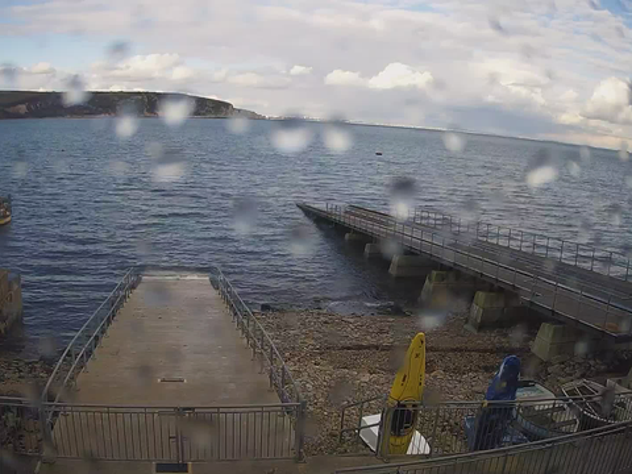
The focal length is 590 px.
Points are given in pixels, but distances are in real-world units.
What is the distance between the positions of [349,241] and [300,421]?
33803 mm

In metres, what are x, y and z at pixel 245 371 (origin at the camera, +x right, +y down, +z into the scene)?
(-1.50, 2.86, 12.34)

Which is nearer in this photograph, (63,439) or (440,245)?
(63,439)

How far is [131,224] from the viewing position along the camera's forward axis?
48.3 metres

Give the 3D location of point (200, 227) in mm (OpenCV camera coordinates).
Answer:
(-9726, -831, 48873)

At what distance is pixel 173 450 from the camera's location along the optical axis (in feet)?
28.8

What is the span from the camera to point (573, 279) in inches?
981

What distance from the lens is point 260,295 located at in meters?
30.9

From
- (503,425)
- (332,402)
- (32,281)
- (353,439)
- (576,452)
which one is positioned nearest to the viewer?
(576,452)

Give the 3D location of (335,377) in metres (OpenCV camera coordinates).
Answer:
(0.56, 4.22, 17.70)

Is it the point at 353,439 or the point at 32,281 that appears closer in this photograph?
the point at 353,439

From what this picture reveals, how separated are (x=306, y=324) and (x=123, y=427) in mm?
15799

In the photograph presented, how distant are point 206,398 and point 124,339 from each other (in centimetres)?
401

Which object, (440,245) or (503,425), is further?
(440,245)

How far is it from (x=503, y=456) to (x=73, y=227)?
1756 inches

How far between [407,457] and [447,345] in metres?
14.0

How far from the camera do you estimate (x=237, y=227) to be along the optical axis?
49.3 meters

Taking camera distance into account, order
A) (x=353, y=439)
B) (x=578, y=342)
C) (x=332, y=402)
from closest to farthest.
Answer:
(x=353, y=439), (x=332, y=402), (x=578, y=342)

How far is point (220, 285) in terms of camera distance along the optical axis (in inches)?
761

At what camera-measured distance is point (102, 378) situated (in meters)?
11.5

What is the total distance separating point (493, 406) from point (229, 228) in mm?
40782

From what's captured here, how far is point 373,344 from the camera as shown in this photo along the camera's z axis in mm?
22125

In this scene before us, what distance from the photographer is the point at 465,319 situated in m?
25.7
